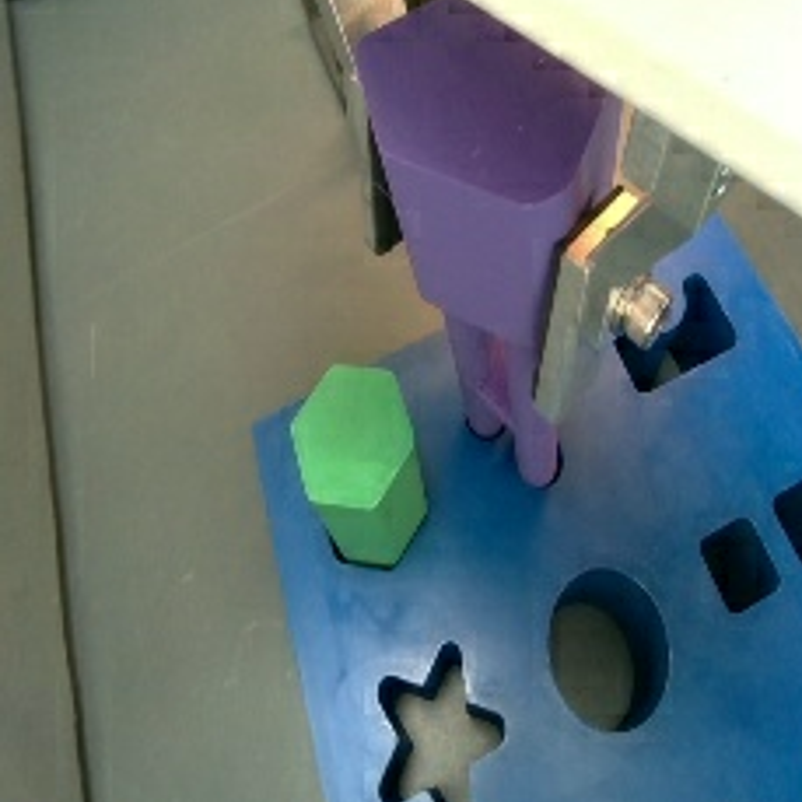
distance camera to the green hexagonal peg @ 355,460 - 7 inches.
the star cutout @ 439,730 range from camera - 9 inches.
